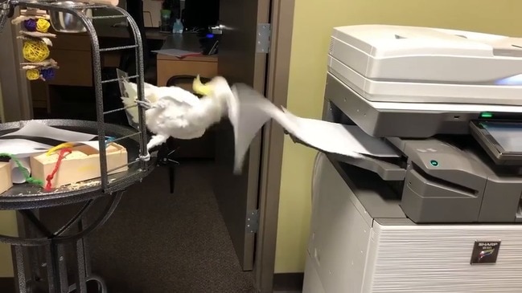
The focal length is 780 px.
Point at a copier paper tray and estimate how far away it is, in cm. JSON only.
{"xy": [371, 153], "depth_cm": 214.7}
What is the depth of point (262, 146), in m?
2.920
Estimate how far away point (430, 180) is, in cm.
201.4
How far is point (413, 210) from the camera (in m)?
2.020
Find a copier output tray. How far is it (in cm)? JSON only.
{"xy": [369, 162], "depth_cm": 212.7}
